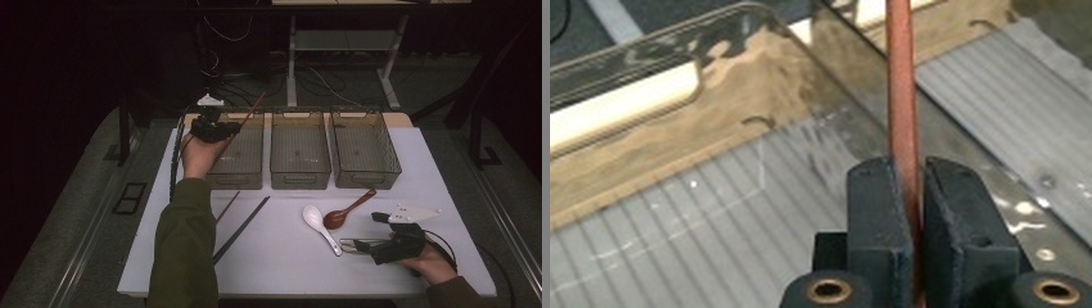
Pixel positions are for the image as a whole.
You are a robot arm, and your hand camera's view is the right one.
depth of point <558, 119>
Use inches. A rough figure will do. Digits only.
10
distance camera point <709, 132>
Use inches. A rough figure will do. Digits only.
11
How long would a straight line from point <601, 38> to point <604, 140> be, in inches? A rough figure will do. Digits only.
49
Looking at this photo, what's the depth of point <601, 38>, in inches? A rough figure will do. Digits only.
55
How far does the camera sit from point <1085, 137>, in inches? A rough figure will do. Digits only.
12
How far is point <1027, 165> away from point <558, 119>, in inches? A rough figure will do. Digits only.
9
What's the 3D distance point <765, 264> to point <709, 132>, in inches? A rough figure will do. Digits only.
3
